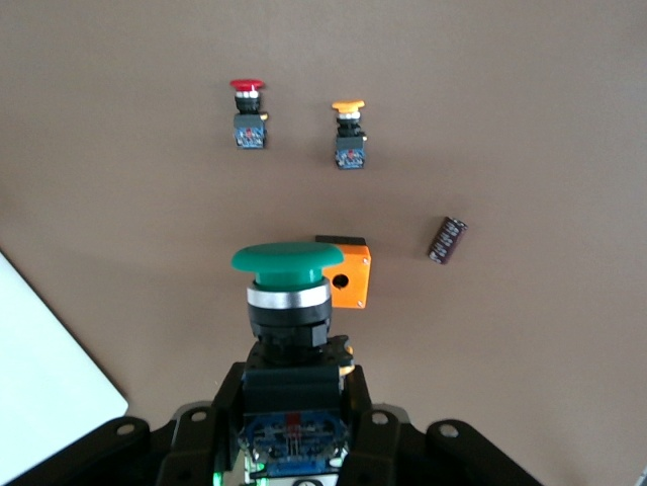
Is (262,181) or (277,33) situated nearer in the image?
(277,33)

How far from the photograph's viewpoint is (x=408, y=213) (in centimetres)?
53.8

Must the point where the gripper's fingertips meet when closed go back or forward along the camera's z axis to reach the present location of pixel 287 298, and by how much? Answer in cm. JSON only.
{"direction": "back", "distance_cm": 3.2}

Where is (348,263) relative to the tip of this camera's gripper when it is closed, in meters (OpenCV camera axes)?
(0.039, -0.035, 0.334)

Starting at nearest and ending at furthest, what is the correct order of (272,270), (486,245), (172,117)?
(272,270) < (172,117) < (486,245)

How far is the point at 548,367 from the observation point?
646mm

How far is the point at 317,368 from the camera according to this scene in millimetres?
132

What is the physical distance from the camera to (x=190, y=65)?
461 mm

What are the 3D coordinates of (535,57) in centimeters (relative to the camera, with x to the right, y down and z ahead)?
(25.0, -22.3, 46.2)

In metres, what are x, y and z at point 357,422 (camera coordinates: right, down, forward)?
(0.010, 0.055, 0.120)

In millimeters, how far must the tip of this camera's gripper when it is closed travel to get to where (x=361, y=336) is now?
466

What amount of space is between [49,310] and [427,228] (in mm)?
575

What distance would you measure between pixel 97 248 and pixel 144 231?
0.249ft

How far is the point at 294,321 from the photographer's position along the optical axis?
13.3 cm

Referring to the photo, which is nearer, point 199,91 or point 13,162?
point 199,91

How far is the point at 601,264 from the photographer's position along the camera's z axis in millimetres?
572

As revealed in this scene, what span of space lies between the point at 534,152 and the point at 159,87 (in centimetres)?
48.0

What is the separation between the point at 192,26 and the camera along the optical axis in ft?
1.462

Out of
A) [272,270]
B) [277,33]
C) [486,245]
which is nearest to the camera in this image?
[272,270]

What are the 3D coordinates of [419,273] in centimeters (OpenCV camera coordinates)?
(13.6, 4.3, 57.4)

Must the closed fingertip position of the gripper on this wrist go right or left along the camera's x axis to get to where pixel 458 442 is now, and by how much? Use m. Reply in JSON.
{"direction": "right", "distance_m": 0.046}

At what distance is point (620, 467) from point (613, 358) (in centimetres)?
27.1

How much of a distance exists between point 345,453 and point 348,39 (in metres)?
0.440

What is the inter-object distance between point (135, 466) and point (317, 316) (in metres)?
0.067

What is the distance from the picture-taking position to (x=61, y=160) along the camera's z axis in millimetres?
503

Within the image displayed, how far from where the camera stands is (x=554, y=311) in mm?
603

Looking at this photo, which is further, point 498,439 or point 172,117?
point 498,439
